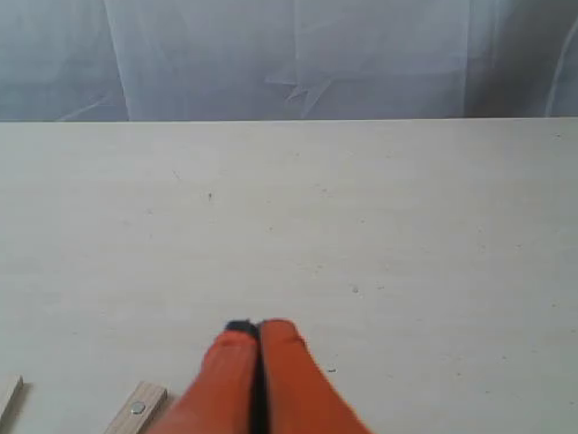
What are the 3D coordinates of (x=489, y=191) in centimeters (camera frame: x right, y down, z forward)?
(18.5, -2.4, 53.6)

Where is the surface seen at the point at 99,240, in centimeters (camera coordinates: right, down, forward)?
(-16.0, 2.0, 47.6)

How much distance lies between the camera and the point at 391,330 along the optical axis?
38.5 centimetres

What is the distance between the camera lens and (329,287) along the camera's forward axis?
0.421m

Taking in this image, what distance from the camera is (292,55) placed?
0.749m

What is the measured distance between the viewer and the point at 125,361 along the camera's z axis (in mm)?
361

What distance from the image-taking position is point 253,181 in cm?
55.9

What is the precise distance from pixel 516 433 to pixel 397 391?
0.065m

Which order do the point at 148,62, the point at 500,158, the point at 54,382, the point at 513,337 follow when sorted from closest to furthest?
the point at 54,382, the point at 513,337, the point at 500,158, the point at 148,62

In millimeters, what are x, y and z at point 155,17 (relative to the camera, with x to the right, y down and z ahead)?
(-175, -260, 736)

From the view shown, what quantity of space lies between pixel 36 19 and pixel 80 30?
59mm

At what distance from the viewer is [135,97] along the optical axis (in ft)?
2.623

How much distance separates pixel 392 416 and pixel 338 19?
534mm

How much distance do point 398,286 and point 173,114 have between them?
50.0 cm

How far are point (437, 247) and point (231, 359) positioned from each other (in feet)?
1.272

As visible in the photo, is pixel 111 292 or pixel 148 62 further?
pixel 148 62

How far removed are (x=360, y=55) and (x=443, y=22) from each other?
10.7 cm

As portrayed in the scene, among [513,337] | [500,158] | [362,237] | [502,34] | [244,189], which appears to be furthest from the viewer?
[502,34]

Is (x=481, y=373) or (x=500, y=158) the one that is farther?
(x=500, y=158)

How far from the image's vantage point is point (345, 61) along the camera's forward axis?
2.457 feet

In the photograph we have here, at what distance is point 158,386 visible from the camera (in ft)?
1.129

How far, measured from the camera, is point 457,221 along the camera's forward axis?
1.626ft

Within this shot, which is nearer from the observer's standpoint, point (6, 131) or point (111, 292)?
point (111, 292)
